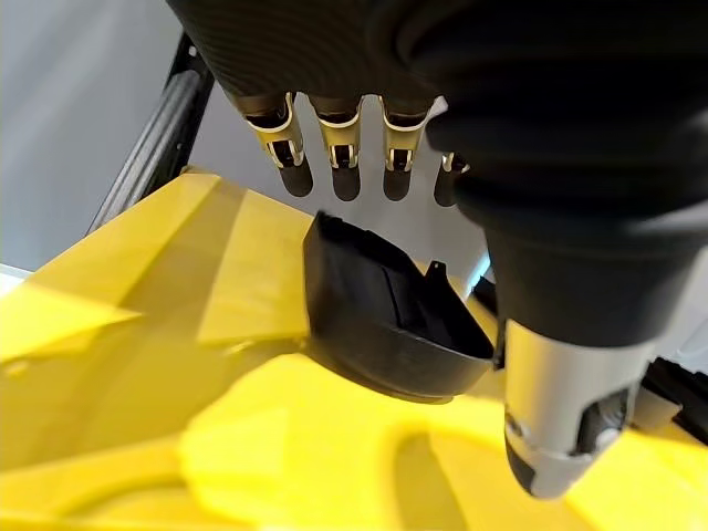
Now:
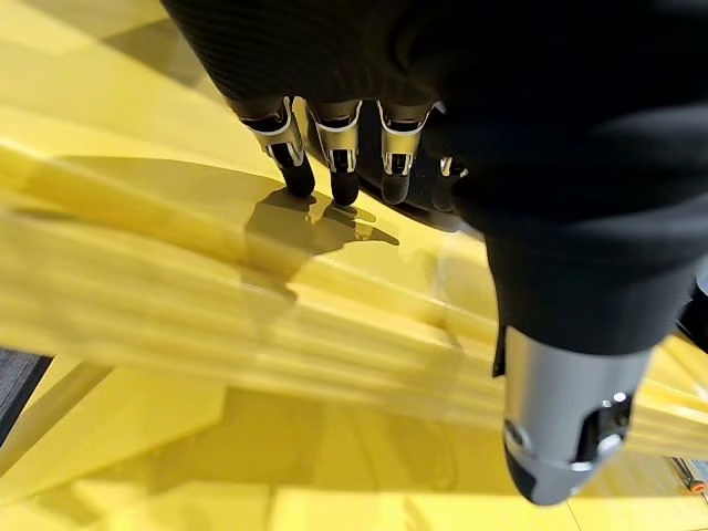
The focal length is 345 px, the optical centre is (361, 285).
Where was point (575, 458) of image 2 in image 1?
on the gripper
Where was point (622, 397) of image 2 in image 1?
on the gripper
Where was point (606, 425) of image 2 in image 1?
on the gripper
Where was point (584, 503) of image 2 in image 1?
out of view
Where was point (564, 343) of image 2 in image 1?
on the gripper
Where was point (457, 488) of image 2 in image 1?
out of view
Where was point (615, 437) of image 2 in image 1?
on the gripper
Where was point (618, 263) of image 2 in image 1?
on the gripper
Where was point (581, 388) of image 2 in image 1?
on the gripper
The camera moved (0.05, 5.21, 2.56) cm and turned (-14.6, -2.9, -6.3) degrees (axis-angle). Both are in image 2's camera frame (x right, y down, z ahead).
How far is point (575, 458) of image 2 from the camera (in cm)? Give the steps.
In image 1: it moves with the camera, so can't triangulate
Depth by eye ≈ 7.5 cm
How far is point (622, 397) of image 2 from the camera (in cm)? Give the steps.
In image 1: it moves with the camera, so can't triangulate
Depth by eye ≈ 6.8 cm
